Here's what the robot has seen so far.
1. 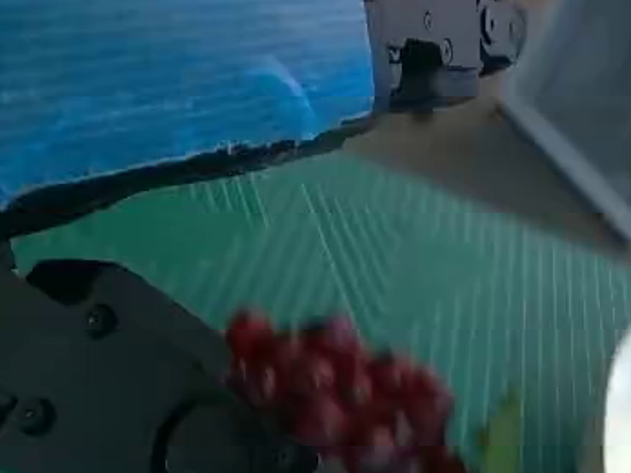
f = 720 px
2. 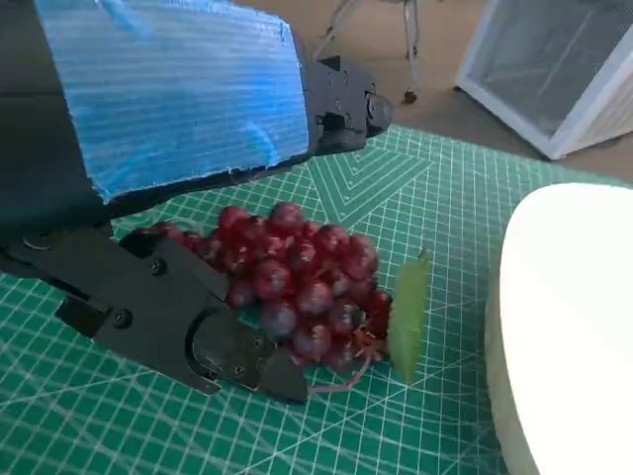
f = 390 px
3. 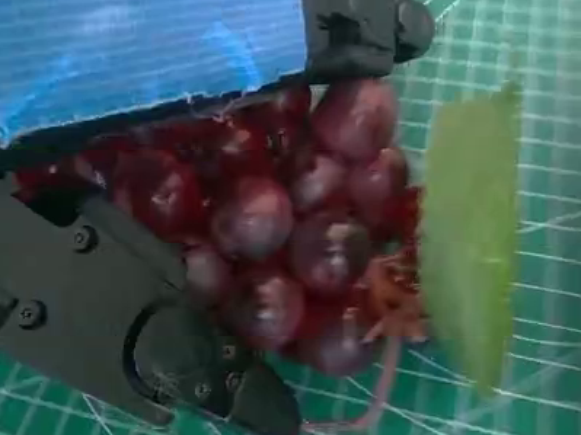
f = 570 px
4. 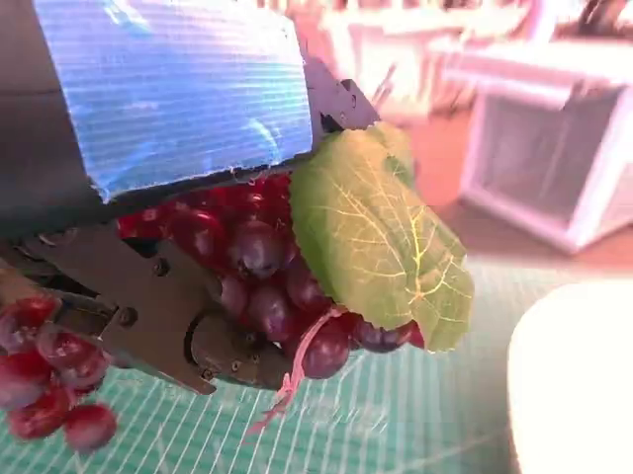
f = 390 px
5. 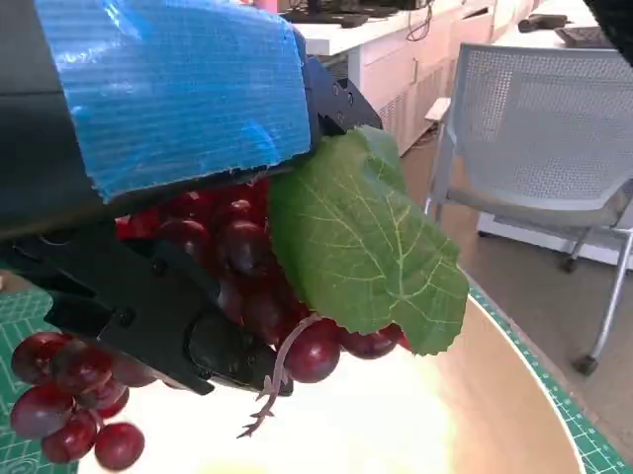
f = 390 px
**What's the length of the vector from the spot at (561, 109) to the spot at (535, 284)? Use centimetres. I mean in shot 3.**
6.3 centimeters

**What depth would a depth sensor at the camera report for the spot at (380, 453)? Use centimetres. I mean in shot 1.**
22.7 centimeters

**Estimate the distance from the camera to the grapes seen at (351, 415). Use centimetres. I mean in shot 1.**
23.2 centimeters

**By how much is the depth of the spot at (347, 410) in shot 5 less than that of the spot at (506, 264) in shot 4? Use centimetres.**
8.8 centimeters

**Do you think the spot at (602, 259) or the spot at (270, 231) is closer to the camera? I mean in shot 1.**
the spot at (270, 231)

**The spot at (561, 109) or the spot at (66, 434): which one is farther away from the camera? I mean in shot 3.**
the spot at (561, 109)

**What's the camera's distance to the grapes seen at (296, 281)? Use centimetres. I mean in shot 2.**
18.1 centimeters

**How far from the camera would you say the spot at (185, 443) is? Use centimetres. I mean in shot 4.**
20.7 centimeters

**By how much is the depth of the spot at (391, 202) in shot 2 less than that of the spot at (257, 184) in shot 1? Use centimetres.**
10.4 centimeters

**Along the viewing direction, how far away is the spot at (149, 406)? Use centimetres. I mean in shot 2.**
17.8 centimeters

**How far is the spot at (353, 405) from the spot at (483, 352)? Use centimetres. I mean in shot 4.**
9.7 centimeters

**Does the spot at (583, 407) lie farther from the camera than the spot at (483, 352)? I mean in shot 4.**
no

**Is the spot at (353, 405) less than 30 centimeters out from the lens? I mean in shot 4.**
yes

